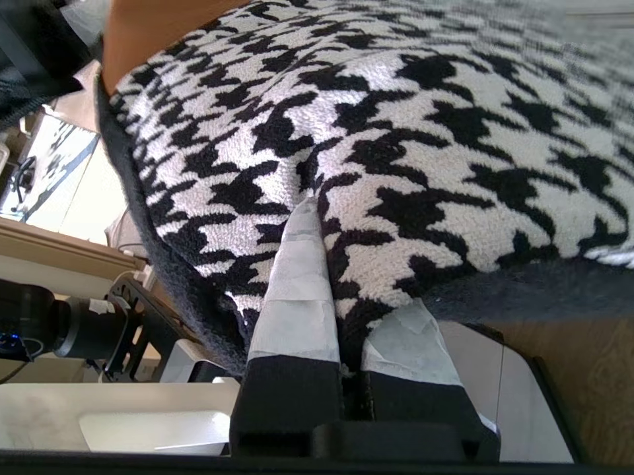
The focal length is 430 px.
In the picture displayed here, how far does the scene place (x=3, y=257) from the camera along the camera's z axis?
1278 millimetres

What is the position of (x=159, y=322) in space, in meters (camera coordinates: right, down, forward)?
(-0.268, 0.143, 0.704)

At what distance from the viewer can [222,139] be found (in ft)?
0.55

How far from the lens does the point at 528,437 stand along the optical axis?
0.49 m

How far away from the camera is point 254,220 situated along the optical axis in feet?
0.50

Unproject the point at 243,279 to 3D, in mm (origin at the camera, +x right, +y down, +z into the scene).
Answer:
(-26, 15, 150)

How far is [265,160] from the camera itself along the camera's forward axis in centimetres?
15.2

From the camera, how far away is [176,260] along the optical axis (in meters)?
0.17

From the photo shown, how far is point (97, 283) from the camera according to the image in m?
1.49

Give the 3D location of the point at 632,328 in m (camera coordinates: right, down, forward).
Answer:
(0.480, 0.140, 0.666)

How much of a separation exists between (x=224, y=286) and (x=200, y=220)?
0.03 meters

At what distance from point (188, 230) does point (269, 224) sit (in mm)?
36

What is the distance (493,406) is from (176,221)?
49.2 centimetres

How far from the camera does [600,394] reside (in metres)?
0.65

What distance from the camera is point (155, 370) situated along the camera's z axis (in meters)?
0.66
